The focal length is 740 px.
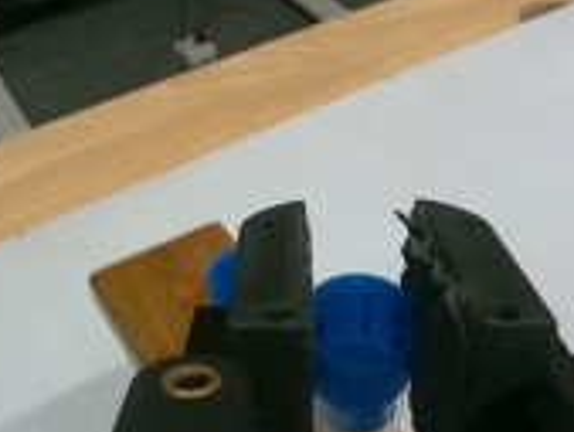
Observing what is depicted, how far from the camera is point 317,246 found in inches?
11.80

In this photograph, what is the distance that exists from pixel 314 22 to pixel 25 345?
1.51 metres

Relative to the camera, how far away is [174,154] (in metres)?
0.38

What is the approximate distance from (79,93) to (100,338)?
4.380ft

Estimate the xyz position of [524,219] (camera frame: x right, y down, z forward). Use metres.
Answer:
(0.099, 0.002, 0.308)

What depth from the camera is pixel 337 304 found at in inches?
3.64

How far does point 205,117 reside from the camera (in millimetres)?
402

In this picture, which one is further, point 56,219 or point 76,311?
point 56,219

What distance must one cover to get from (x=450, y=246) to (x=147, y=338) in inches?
3.58

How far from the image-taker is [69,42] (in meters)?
1.68

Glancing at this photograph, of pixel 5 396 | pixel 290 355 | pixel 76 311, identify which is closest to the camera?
pixel 290 355

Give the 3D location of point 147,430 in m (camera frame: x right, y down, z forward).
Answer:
(-0.012, 0.019, 0.064)

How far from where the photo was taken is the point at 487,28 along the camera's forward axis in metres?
0.46

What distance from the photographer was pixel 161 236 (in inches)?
12.06

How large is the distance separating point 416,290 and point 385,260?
20.3cm

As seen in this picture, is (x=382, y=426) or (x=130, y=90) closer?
(x=382, y=426)

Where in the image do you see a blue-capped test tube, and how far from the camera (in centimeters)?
(358, 345), 9.0 centimeters

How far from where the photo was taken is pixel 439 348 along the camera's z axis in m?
0.08
